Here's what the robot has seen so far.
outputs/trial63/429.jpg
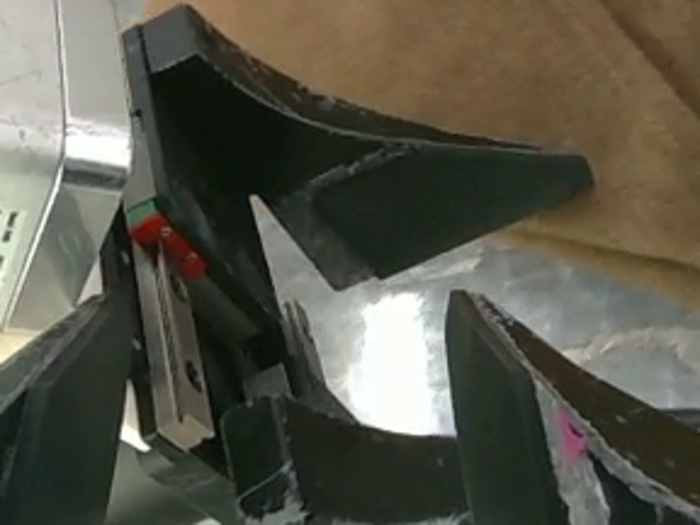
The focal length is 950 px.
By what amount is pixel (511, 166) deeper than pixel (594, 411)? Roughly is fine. approx. 15 cm
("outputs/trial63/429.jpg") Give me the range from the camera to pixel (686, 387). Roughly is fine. approx. 30 cm
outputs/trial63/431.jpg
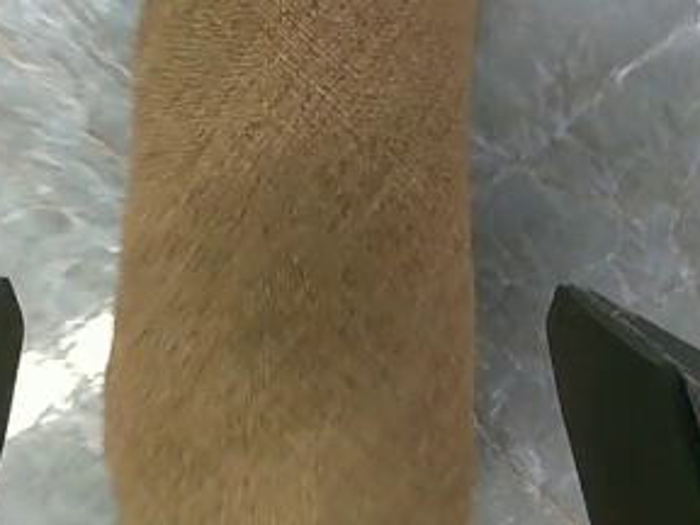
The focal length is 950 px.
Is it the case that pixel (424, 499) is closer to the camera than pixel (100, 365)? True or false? true
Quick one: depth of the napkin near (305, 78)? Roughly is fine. approx. 17 cm
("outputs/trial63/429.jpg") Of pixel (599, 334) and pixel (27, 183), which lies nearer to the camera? pixel (27, 183)
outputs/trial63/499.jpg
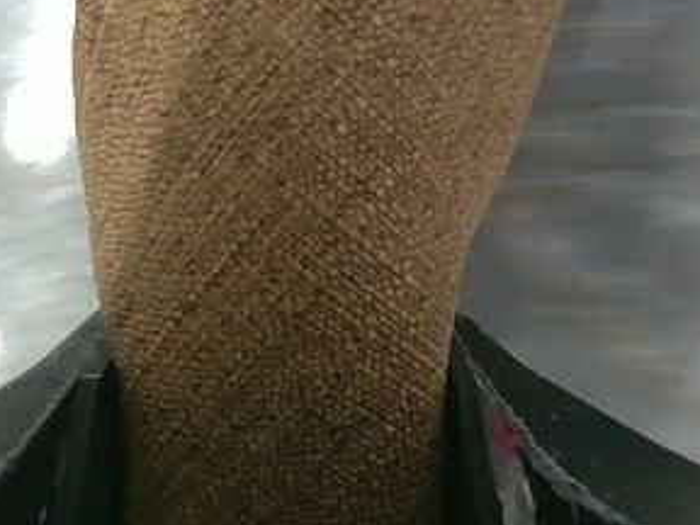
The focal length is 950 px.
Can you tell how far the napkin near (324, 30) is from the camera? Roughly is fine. approx. 10 cm
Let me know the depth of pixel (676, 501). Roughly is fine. approx. 7 cm
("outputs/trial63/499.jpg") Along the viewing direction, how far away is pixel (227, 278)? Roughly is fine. approx. 10 cm
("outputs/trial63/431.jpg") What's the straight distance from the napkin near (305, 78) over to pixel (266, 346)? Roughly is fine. approx. 5 cm
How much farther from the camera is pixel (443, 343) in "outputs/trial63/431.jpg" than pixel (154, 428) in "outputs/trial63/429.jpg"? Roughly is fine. 3 cm
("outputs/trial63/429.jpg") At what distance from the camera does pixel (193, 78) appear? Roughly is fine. approx. 20 cm
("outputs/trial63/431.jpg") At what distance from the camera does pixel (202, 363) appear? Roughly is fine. approx. 18 cm
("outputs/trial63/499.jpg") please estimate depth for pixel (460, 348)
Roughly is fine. approx. 12 cm
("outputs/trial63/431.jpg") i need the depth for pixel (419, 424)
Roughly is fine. approx. 19 cm
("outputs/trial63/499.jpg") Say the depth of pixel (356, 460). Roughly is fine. approx. 11 cm
